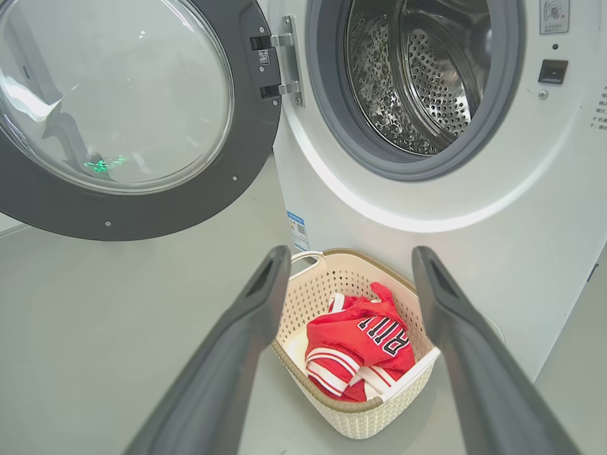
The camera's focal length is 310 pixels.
### Ranking the white washing machine near <504, 189> and point <590, 222> by distance from the camera, which comes out farther? Answer in JSON.
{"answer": "white washing machine near <504, 189>"}

### Which is at a greater distance from the camera, point <385, 189> or the cream basket near <313, 296>? Answer in JSON.
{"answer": "cream basket near <313, 296>"}

### What is the range offset of point <188, 335> behind point <387, 186> in millimetres? Answer in JSON.
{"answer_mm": 187}

### Distance from the cream basket near <313, 296> to point <265, 215> in millimetres? Answer in JSON.
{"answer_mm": 541}

### Tell me by how much point <265, 215> is farther from the camera than point <515, 238>. (in millimetres) Answer in JSON.
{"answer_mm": 753}

### Estimate the real-world distance between point <188, 335> and the white washing machine near <504, 189>. (in millimetres) Answer in JSON.
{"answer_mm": 654}

### Find the distance between point <504, 159> and the camera. (in millimetres) Answer in JSON.
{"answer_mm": 349}

